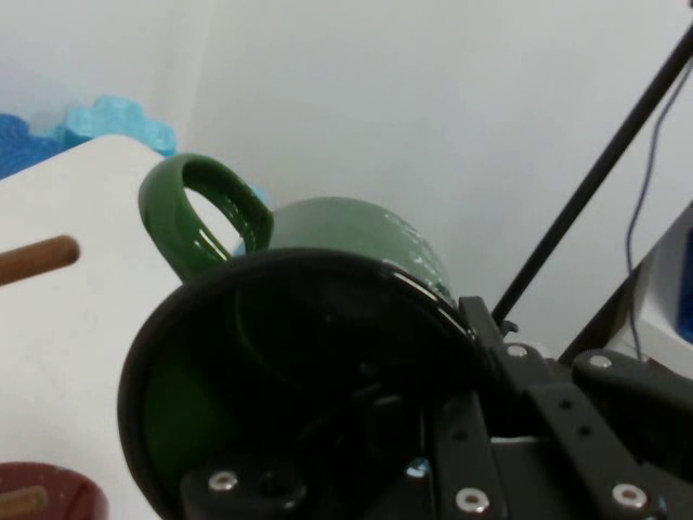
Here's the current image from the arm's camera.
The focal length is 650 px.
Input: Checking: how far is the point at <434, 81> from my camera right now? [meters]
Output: 0.980
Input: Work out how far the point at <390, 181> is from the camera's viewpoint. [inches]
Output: 43.1
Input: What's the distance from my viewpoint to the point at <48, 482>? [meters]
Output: 0.328
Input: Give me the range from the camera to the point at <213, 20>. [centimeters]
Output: 107.5
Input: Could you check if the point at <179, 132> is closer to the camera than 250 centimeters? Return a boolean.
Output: True
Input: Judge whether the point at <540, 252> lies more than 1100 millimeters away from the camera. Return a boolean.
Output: False
